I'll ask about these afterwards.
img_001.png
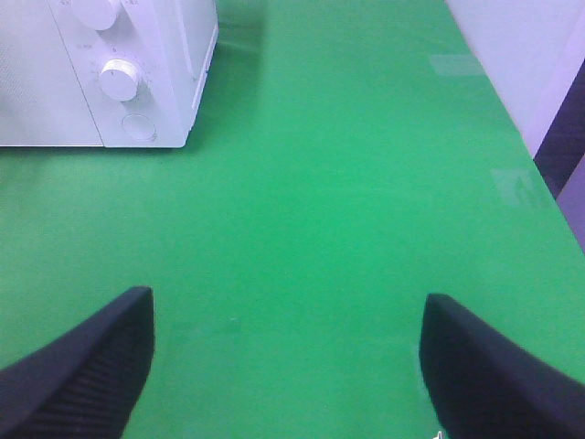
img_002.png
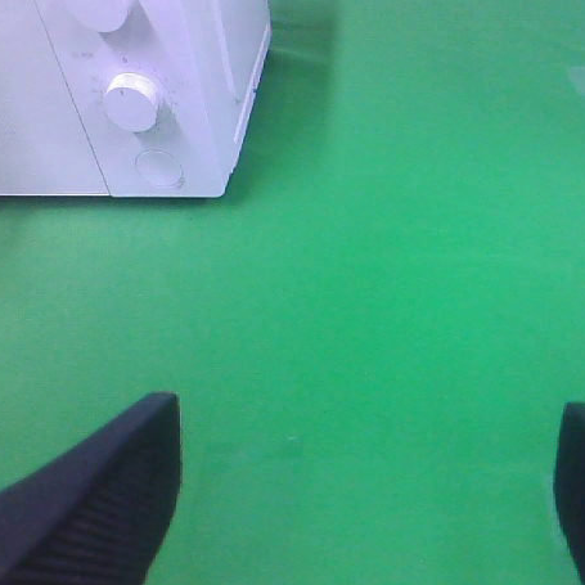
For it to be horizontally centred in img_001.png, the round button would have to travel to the right.
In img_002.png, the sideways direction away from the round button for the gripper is right.
